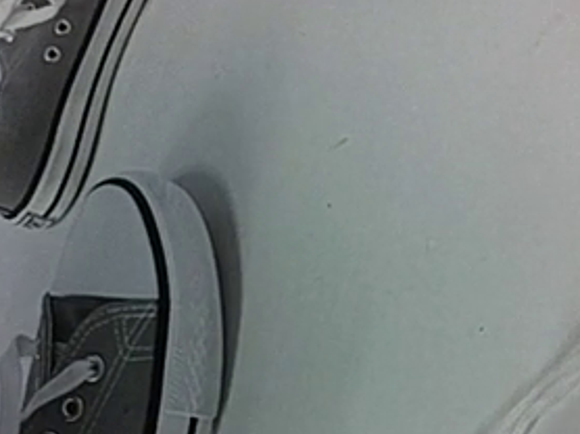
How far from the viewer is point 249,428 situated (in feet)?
0.800

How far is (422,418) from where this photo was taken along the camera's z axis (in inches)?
7.87

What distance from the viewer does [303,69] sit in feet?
0.954

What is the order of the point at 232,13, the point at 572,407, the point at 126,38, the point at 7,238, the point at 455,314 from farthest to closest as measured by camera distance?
1. the point at 7,238
2. the point at 126,38
3. the point at 232,13
4. the point at 455,314
5. the point at 572,407

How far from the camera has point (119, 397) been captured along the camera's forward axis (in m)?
0.241

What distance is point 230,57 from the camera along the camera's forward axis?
12.98 inches

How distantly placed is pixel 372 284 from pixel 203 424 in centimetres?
8.0

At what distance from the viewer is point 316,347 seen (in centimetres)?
23.6

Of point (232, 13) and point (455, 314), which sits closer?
point (455, 314)

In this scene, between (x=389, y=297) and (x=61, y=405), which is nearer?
(x=389, y=297)

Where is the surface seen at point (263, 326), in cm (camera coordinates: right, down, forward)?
(-0.9, 3.9, 25.6)

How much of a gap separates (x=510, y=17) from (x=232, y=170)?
0.424ft

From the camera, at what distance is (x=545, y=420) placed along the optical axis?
0.174 metres

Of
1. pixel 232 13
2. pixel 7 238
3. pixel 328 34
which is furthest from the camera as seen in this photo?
pixel 7 238

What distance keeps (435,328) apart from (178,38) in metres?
0.230

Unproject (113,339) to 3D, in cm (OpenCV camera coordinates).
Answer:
(-6.3, 4.2, 24.7)

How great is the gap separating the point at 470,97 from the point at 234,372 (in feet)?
0.419

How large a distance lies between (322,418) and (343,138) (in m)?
0.101

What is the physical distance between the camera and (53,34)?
376 mm

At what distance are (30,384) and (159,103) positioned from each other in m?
0.165

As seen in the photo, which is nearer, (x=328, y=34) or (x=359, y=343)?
(x=359, y=343)

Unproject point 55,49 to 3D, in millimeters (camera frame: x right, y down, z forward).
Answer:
(-127, -94, 373)

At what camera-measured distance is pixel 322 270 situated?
0.246 m
